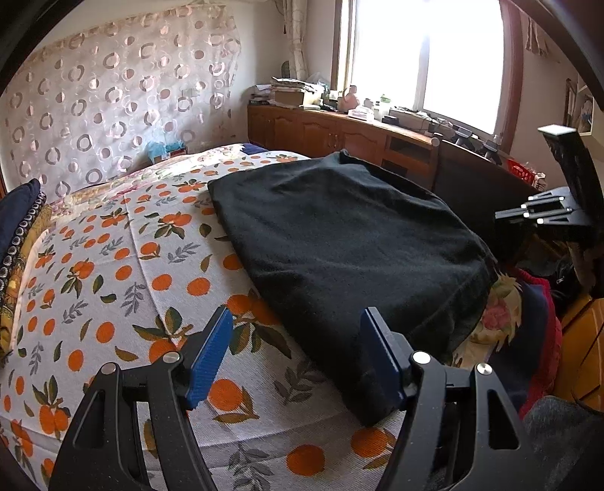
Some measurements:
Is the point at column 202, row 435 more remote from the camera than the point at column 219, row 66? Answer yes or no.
no

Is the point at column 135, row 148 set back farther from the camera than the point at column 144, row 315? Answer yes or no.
yes

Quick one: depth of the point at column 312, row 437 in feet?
0.3

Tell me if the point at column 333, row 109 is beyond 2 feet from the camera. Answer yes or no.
yes

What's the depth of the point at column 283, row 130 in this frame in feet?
5.6

